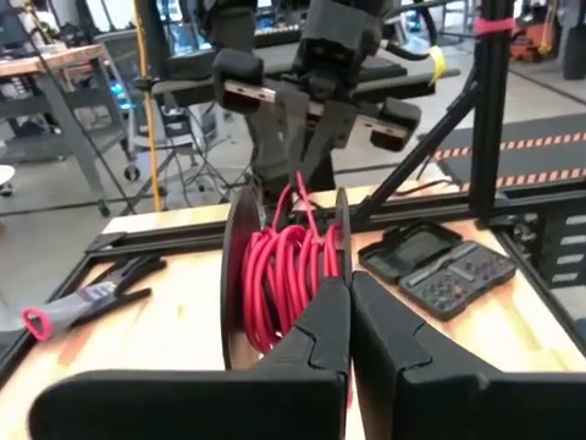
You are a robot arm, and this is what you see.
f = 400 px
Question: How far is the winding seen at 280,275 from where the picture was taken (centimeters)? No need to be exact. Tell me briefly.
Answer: Along the camera's viewing axis, the winding seen at 280,275 is 12 centimeters out.

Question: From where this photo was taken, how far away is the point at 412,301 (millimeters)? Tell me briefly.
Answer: Measured from the camera, the point at 412,301 is 552 millimeters away.

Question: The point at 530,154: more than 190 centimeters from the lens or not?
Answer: yes

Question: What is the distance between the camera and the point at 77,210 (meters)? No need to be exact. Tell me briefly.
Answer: The point at 77,210 appears at a camera distance of 3.11 meters.

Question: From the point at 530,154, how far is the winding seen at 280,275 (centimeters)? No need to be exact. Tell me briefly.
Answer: Straight-line distance, the point at 530,154 to the winding seen at 280,275: 305 centimeters.

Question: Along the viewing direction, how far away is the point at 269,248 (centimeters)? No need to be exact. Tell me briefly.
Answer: The distance between the lens and the point at 269,248 is 12 centimeters.

